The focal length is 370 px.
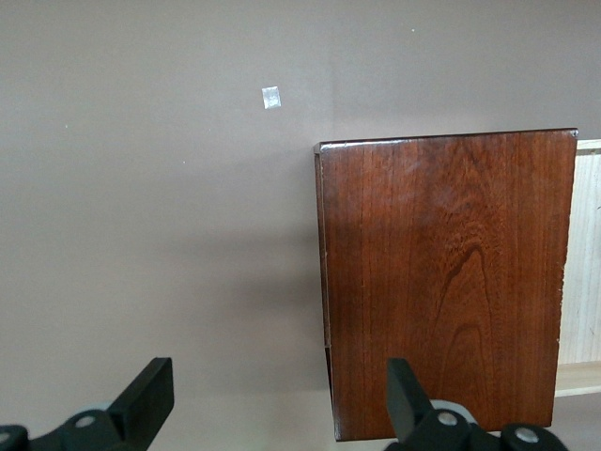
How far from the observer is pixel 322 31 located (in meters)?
0.52

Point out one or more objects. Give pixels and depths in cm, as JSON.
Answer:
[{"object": "box", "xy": [446, 282], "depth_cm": 38.5}]

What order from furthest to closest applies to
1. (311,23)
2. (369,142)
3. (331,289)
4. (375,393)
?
(311,23), (375,393), (331,289), (369,142)

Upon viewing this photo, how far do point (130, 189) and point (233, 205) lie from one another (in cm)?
16.2

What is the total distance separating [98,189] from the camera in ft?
1.84

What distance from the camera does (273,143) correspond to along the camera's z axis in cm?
55.4

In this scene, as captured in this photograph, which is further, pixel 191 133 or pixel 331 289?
pixel 191 133

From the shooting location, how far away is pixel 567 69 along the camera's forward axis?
0.54m

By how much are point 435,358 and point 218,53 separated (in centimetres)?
49.8

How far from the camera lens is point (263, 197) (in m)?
0.57

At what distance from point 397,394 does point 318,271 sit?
46.3cm

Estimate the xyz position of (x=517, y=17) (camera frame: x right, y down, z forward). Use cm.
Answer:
(31.3, -30.9, 52.6)

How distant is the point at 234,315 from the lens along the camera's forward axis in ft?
1.99

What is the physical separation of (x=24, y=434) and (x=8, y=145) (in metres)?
0.61

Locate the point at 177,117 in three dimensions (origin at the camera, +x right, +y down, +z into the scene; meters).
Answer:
(-0.190, -0.167, 0.543)

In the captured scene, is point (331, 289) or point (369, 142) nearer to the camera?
point (369, 142)

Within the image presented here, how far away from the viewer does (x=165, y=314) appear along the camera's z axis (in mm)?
604

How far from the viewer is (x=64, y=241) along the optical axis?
577 millimetres
